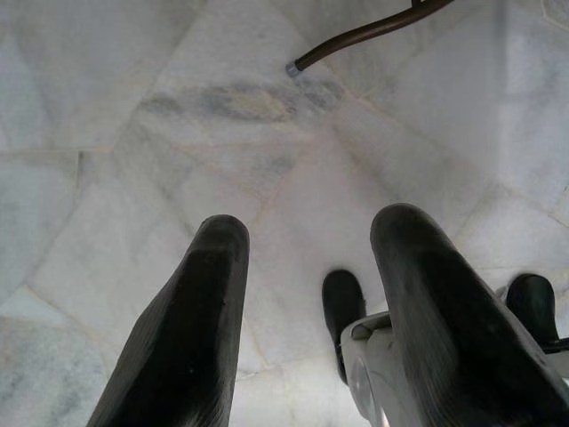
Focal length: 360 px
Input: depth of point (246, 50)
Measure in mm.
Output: 674 mm from the camera.
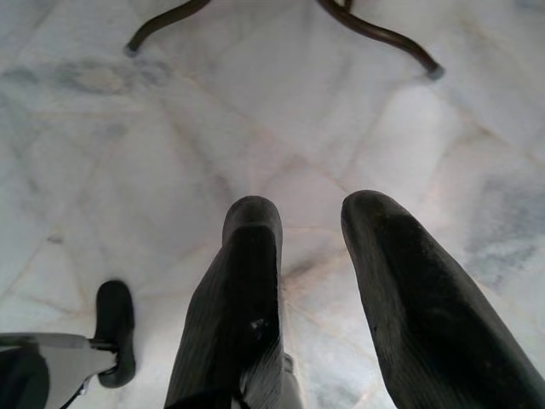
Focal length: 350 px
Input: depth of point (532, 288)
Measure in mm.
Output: 625 mm from the camera.
